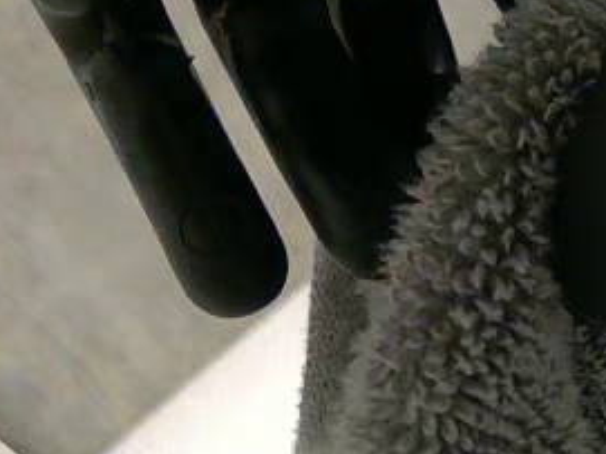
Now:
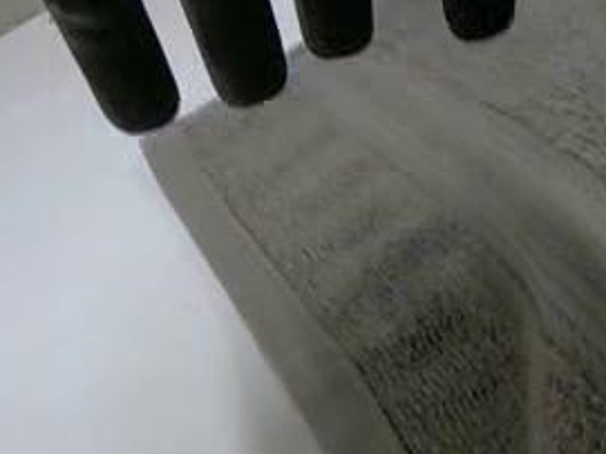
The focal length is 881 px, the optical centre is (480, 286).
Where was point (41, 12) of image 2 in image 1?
[210, 362]
